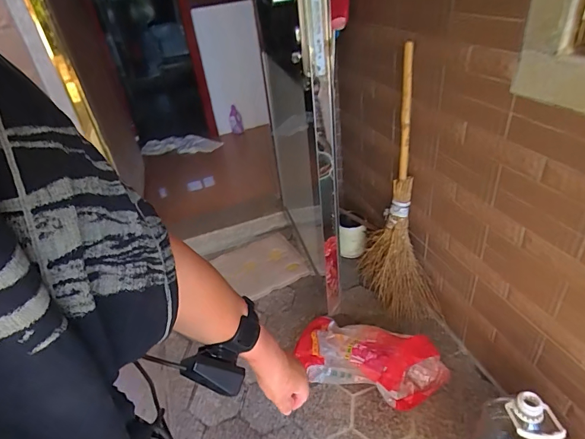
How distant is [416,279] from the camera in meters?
1.398

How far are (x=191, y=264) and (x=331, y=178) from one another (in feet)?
4.659

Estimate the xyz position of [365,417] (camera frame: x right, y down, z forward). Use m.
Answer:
(0.226, 0.610, 1.179)

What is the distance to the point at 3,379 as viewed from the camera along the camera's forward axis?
0.156 m

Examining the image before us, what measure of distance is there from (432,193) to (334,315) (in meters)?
0.573

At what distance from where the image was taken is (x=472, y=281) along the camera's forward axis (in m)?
1.173

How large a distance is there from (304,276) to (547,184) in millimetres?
1096

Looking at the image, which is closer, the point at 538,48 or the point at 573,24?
the point at 573,24

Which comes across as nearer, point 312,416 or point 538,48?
point 538,48

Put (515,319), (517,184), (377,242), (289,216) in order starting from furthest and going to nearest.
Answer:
(289,216) → (377,242) → (515,319) → (517,184)

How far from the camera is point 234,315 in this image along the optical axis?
0.426m

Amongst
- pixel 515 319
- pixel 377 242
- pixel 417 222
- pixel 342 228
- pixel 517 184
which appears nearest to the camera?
pixel 517 184

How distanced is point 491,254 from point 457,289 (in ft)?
0.780

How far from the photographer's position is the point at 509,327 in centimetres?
109.1

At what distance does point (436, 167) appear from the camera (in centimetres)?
119.9

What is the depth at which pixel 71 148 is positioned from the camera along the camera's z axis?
0.196 meters

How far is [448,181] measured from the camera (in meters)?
1.167

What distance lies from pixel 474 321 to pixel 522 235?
42.0cm

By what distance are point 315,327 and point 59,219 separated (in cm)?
128.9

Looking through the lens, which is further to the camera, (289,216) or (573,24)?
(289,216)

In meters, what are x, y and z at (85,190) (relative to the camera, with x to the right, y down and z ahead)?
(-0.107, -0.015, 0.198)

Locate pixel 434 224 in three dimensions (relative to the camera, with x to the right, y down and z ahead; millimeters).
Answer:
(481, 17, 1296)

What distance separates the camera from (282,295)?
165.0 cm
